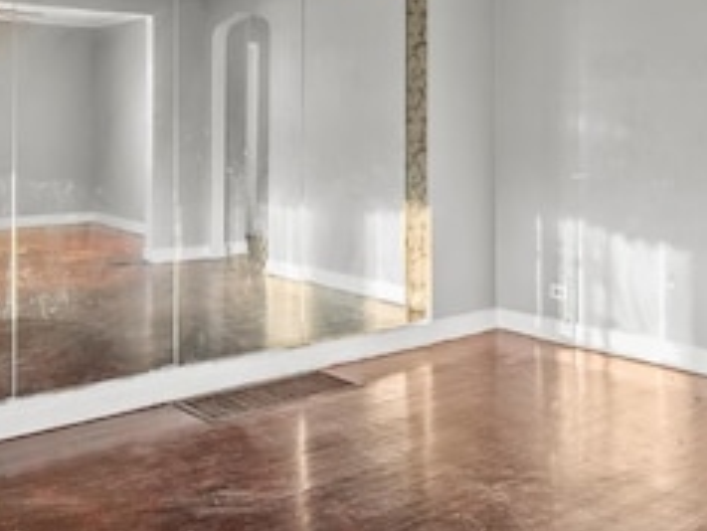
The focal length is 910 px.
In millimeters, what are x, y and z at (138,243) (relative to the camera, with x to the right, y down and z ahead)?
(-1013, -128, 4386)

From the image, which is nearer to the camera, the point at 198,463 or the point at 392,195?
the point at 198,463

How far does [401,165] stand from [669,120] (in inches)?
61.8

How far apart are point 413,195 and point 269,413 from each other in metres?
1.75

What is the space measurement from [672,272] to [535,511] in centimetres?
222

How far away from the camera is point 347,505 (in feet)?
10.9

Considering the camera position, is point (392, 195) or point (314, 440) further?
point (392, 195)

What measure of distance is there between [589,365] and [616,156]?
1185mm

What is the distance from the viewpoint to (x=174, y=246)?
4.49 metres

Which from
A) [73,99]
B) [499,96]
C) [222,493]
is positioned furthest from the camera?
[499,96]

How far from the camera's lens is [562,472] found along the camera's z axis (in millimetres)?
3577

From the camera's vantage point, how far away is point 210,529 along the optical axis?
10.3 feet

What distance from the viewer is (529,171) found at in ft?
18.6

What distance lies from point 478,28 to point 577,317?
192cm

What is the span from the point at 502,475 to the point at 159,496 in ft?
4.12

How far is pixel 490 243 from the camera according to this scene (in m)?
5.94

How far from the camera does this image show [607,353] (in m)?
5.33

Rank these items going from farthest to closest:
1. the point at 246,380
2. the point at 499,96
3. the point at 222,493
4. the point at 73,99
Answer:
the point at 499,96 > the point at 246,380 > the point at 73,99 > the point at 222,493

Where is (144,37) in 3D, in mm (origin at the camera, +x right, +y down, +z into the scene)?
(-987, -1091, 4227)

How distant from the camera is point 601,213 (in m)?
5.28

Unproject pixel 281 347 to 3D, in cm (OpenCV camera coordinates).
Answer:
(-37, 41, 499)

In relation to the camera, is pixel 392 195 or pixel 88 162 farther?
pixel 392 195

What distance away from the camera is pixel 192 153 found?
448cm
